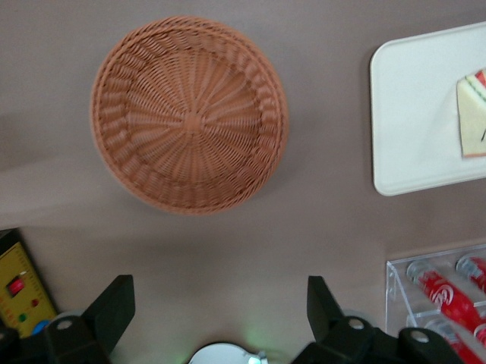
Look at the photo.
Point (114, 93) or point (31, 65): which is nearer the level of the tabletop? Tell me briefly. Point (31, 65) is lower.
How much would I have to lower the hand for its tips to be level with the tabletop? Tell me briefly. The tips are 36.7 cm up.
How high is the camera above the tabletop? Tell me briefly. It's 50.0 cm up.
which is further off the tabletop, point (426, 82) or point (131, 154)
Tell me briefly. It's point (131, 154).
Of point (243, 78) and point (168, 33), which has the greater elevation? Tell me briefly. Point (168, 33) is higher.
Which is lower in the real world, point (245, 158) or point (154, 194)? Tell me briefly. It's point (245, 158).
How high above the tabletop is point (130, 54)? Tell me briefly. Its height is 4.4 cm.
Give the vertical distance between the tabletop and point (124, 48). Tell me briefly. It's 5.4 cm up.
